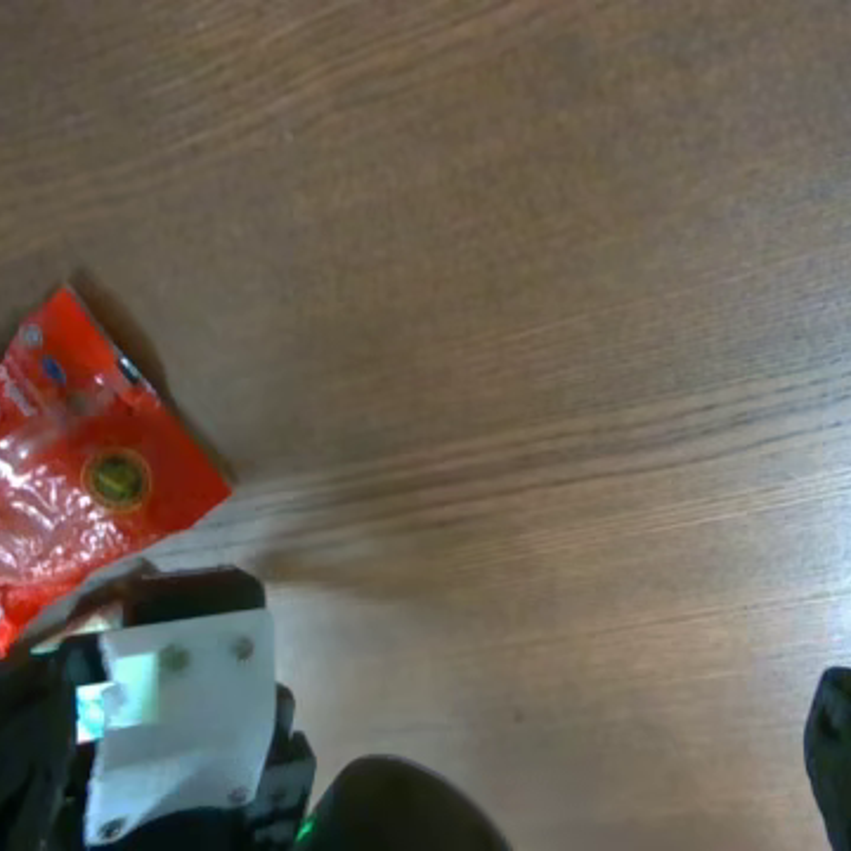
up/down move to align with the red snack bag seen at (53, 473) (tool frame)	9.2 cm down
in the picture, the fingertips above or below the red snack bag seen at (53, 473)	below
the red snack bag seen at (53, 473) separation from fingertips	30.2 cm
